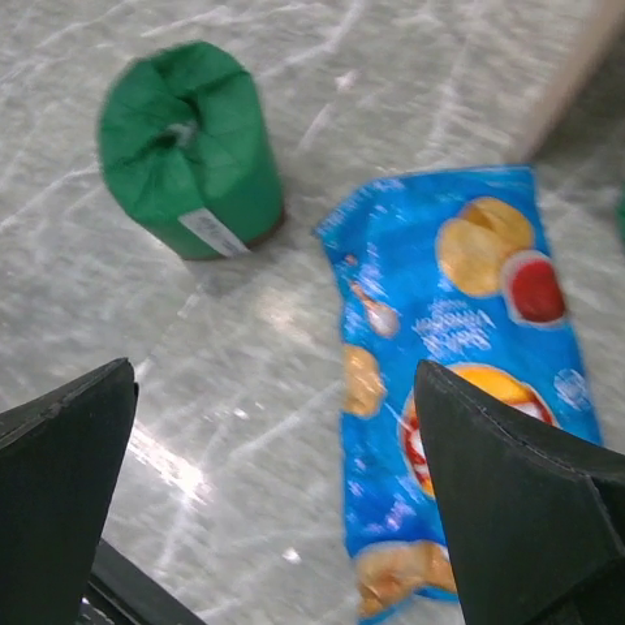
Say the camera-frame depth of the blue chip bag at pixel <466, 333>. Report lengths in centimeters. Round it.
Maybe 35 centimeters.
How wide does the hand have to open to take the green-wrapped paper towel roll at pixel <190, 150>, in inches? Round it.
Close to 4 inches.
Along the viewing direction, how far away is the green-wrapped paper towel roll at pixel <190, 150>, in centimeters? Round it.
Around 31 centimeters.
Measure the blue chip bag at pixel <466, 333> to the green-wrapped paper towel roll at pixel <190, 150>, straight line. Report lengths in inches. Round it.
Just about 9 inches.
